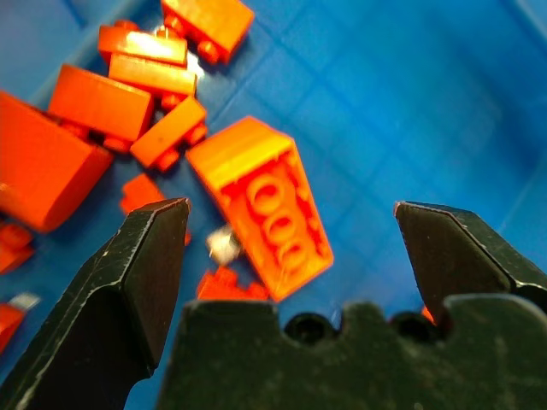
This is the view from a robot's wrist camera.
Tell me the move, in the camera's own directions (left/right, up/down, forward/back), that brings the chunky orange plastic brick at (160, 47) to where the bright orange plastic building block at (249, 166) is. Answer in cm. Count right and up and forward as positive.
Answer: 3.4, -4.6, -0.9
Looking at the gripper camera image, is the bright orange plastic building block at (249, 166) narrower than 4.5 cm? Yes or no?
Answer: yes
